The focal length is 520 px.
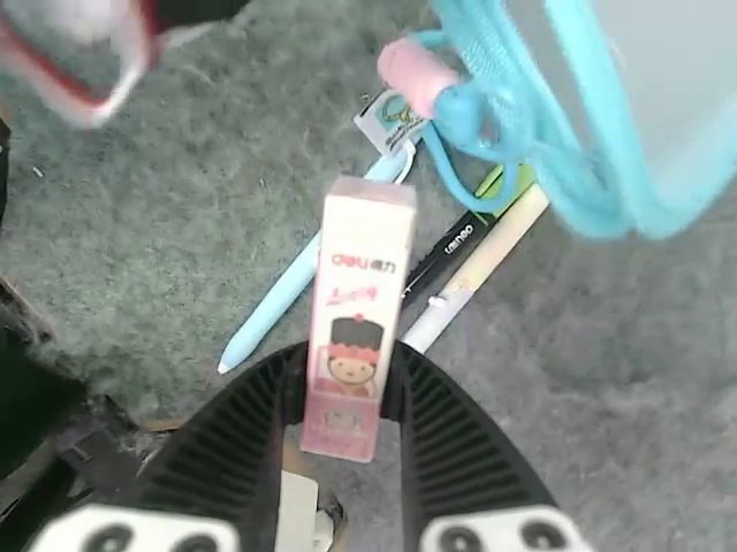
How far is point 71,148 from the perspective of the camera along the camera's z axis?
0.220 m

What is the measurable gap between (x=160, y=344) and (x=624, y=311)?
223 mm

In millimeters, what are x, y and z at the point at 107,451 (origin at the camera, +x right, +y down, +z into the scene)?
(-120, 85, 247)

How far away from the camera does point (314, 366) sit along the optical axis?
4.67 inches

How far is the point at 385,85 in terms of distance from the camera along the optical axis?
0.223 metres

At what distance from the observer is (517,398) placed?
10.43 inches

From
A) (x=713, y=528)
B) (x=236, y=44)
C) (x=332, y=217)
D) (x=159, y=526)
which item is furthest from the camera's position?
(x=713, y=528)

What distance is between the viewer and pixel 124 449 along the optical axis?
250mm

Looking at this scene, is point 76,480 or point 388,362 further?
point 76,480

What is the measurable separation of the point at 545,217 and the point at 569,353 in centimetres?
7.0

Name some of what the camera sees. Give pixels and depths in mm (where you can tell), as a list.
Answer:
- pink charm [417,69]
- green pen [494,202]: 230 mm
- light-blue pen [288,293]: 235 mm
- slim pink eraser box [354,328]: 114 mm
- black pen [439,262]: 241 mm
- cream pen [494,260]: 238 mm

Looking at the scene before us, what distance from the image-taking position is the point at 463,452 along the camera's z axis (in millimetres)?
94

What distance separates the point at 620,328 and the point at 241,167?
19.7 cm

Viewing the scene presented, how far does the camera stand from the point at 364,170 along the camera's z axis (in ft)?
0.756

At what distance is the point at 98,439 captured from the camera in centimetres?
24.6

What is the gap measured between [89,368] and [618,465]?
272 millimetres

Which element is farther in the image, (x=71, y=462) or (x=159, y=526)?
(x=71, y=462)

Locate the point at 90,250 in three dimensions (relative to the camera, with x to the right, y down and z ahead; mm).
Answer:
(-120, -9, 231)
